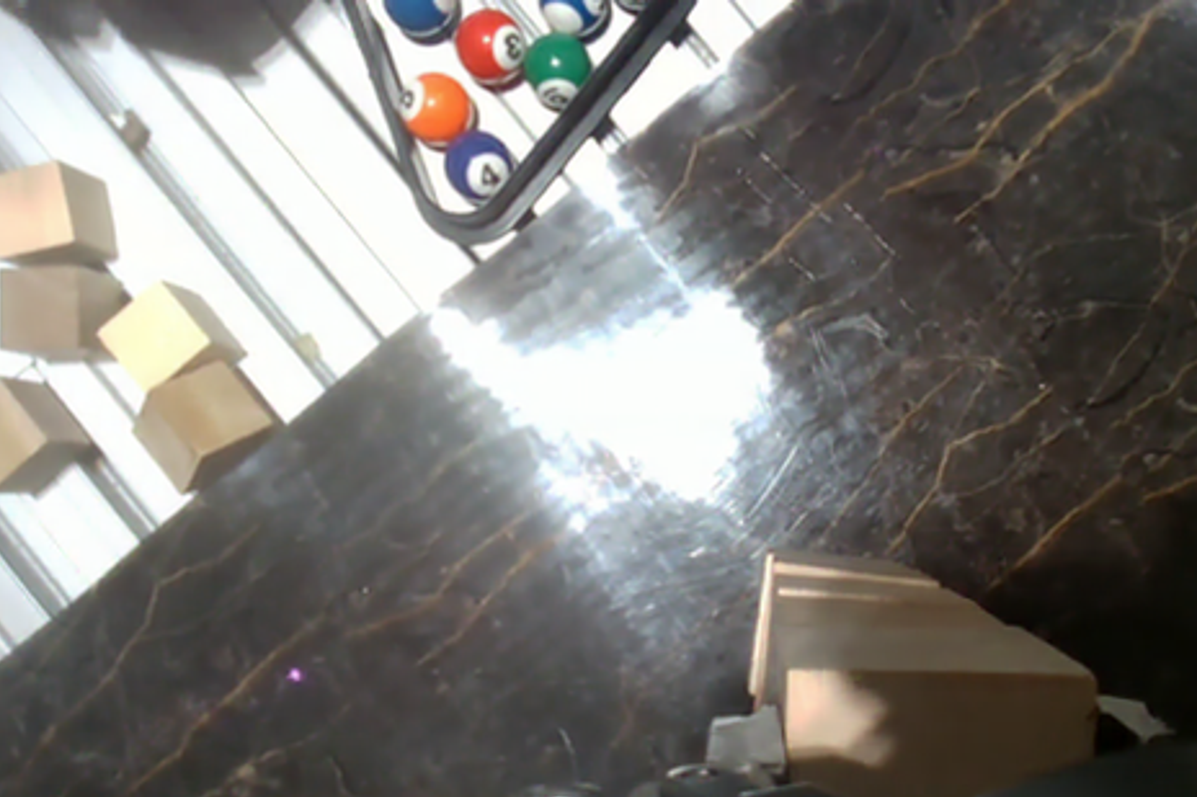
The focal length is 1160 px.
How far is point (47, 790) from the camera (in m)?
0.435
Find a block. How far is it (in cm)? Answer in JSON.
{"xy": [47, 210], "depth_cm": 41.2}
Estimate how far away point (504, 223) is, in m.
0.436
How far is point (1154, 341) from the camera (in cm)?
43.0
